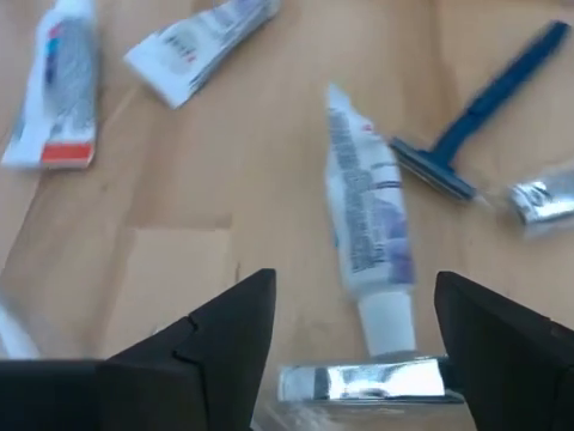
Q1. If your eyes travel down the frame, which of the silvery packet at (360, 381) or the white tube at (360, 210) is the final one they meet? Answer in JSON.
A1. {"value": "the silvery packet"}

Q2. Scanning this photo from top to bottom, which do you reach first, the silvery packet at (360, 381) or the white tube at (360, 210)? Answer in JSON.
A2. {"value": "the white tube"}

